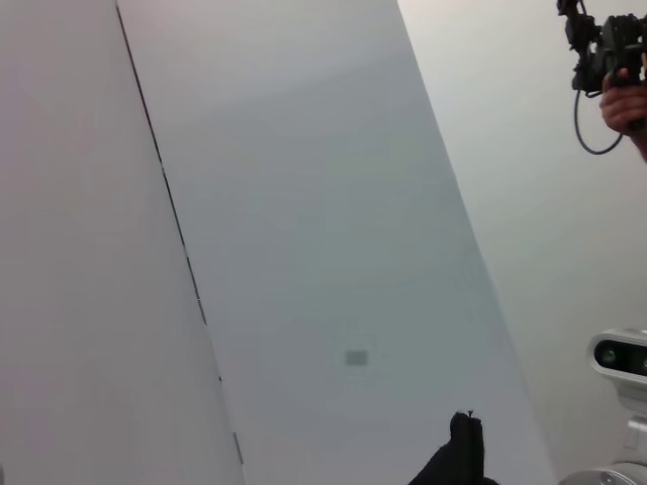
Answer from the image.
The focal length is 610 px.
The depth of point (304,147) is 89.2 cm.
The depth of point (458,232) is 83.5 cm.
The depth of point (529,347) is 120.4 cm.
